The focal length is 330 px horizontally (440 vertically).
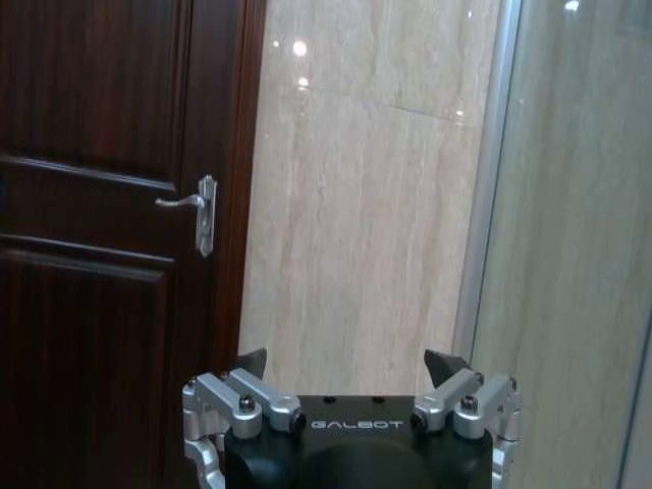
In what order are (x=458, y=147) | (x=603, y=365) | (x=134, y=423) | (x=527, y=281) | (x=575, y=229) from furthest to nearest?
(x=134, y=423) → (x=458, y=147) → (x=527, y=281) → (x=575, y=229) → (x=603, y=365)

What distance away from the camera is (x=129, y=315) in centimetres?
81.3

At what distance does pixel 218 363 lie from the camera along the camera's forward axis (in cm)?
72.5

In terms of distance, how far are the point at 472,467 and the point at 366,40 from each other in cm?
71.7

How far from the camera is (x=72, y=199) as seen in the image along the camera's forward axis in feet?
2.55

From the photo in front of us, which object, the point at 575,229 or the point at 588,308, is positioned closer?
the point at 588,308

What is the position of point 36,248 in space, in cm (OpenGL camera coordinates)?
(-70.8, 0.0, -77.8)

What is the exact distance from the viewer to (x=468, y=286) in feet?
2.50

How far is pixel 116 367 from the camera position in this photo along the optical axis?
0.82 metres

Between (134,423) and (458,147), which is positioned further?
(134,423)

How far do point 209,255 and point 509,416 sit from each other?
2.502 feet

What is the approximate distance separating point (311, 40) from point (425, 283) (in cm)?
48.5

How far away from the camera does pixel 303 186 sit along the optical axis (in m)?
0.73

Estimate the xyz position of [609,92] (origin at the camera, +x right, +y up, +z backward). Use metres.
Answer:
(0.427, 0.178, -0.494)

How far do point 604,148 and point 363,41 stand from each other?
0.47 m

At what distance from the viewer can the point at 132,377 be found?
2.719 feet

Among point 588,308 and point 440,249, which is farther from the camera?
point 440,249

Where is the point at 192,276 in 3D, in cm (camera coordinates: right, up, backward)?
(-34.7, -5.3, -81.8)

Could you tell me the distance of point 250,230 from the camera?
72.4cm

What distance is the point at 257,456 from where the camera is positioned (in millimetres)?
117

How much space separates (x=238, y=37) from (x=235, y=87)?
0.08 m

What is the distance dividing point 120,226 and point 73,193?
12.0 centimetres

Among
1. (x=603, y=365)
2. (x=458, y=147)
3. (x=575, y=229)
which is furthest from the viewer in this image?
(x=458, y=147)
